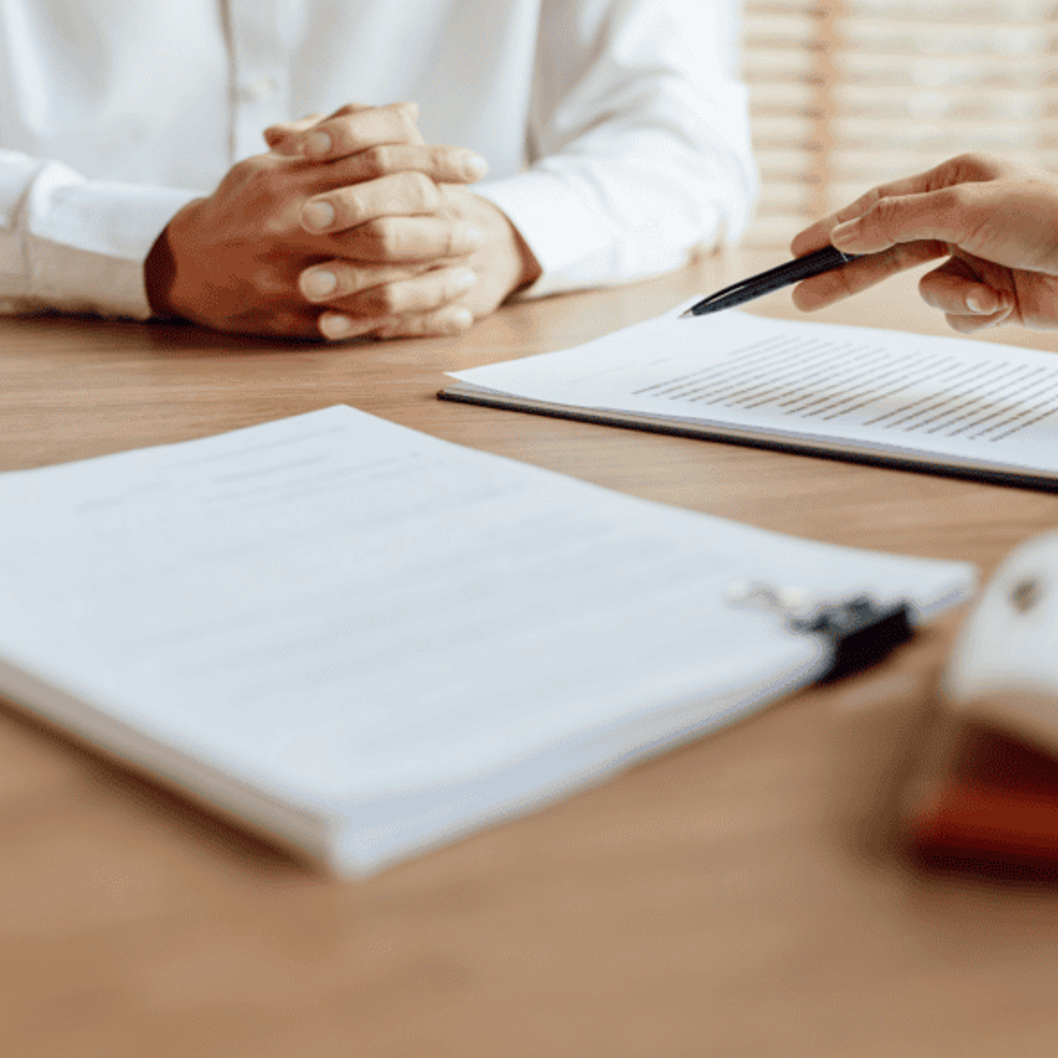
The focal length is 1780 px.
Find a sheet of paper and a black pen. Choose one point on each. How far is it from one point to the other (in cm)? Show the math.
Sheet of paper: at (880, 394), depth ≈ 70.1 cm
Black pen: at (771, 281), depth ≈ 74.4 cm
Offset in the image plane ≈ 6.5 cm
Depth offset = 74.4 - 70.1 = 4.3 cm
Total distance = sqrt(offset in the image plane^2 + depth offset^2) = sqrt(6.5^2 + 4.3^2) = 7.8 cm
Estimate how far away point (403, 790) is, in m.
0.382
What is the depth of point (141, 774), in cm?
41.1
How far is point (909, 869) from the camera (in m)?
0.387
